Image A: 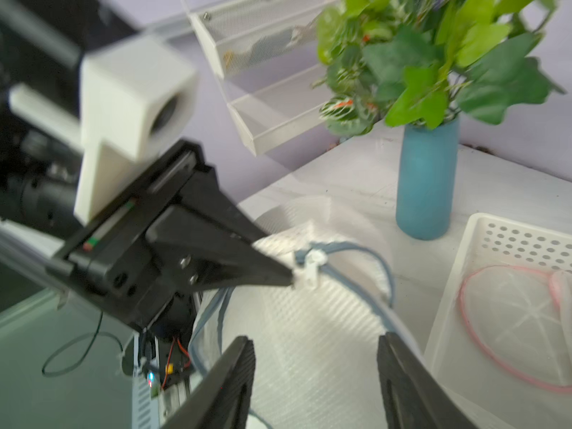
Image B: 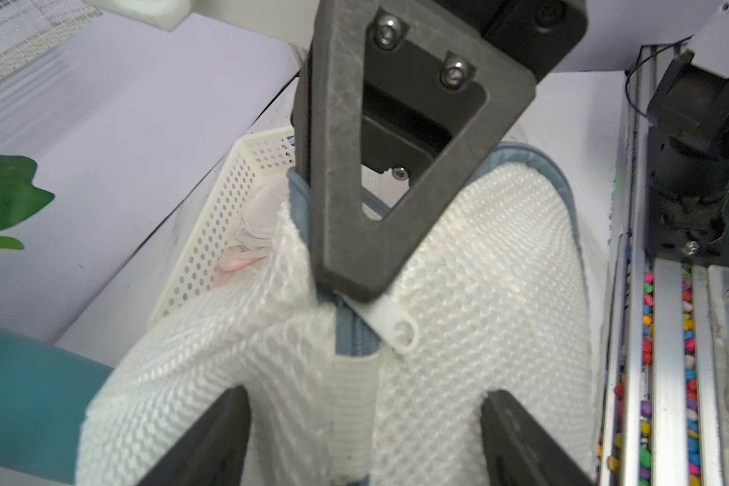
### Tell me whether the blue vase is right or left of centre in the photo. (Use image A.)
right

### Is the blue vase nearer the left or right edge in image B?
left

